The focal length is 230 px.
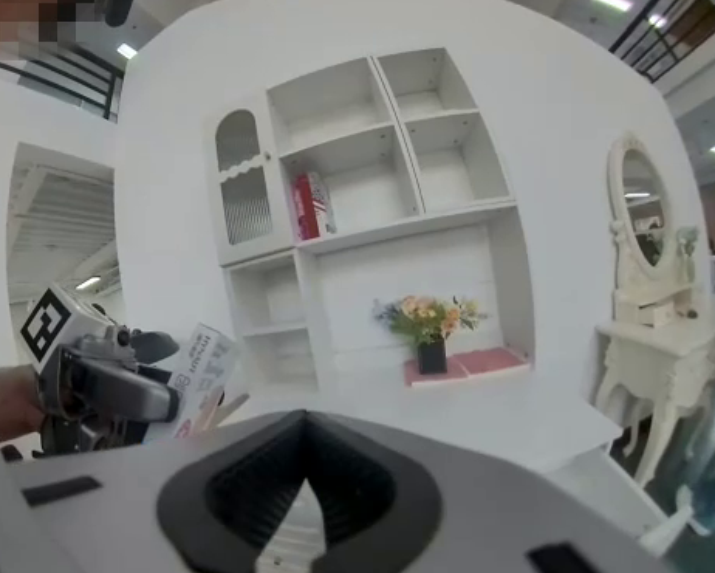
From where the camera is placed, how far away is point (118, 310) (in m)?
3.066

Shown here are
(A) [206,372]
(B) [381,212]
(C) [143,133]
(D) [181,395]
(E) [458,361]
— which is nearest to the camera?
(D) [181,395]

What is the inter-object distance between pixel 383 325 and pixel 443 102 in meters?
0.971

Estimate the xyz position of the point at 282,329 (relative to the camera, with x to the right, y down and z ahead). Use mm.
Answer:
(-249, 143, 742)

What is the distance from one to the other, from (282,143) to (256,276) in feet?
1.780

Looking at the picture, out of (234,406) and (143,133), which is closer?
(234,406)

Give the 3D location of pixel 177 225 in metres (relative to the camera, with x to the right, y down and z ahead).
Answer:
(-0.961, -0.353, 1.022)

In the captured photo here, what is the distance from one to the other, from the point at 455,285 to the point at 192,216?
1.288 m

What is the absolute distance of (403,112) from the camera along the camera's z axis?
88.9 centimetres

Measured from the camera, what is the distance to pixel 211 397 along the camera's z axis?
0.163 meters

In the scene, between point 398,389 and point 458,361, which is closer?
point 398,389

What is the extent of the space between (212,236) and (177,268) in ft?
0.996

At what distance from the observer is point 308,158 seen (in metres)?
0.770

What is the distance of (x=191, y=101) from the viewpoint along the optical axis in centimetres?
98.6

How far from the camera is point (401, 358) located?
3.054ft

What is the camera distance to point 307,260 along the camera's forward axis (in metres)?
0.806

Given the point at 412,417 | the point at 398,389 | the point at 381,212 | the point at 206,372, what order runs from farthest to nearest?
the point at 381,212
the point at 398,389
the point at 412,417
the point at 206,372

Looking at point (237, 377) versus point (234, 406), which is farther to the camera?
point (237, 377)

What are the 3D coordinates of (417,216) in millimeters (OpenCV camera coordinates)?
(178, -207, 684)

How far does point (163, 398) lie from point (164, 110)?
6.214 feet

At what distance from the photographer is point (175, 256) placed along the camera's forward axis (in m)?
1.029

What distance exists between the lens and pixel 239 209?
73.1 centimetres

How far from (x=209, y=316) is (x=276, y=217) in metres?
0.683
